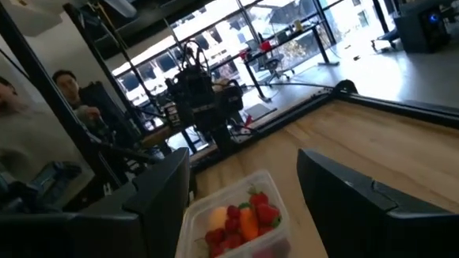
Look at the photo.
TCP line-up move for the strawberry located at (268, 213): right 0.054m / down 0.225m
end effector lateral offset to the box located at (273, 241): right 0.047m
fingers to the strawberry located at (268, 213) forward along the gripper's pointing direction: 0.220m
